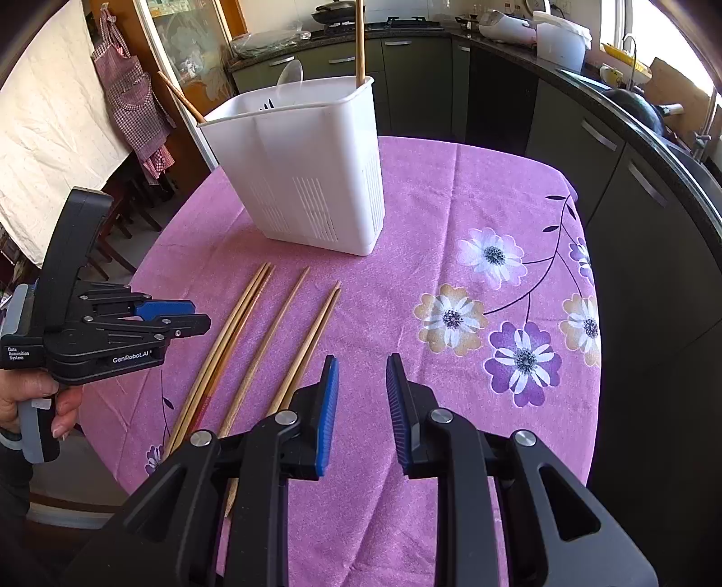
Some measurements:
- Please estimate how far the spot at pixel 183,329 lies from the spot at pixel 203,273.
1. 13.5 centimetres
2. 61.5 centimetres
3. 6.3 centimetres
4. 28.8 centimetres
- 1
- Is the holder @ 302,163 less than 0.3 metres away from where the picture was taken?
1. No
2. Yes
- 2
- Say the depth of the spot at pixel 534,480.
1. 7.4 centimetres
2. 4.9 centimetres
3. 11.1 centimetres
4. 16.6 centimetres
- 2
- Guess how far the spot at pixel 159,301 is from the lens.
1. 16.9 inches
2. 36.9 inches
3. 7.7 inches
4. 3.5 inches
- 3
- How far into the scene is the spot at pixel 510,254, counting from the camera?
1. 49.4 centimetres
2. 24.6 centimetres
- 2
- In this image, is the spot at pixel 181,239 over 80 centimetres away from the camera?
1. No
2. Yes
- 1
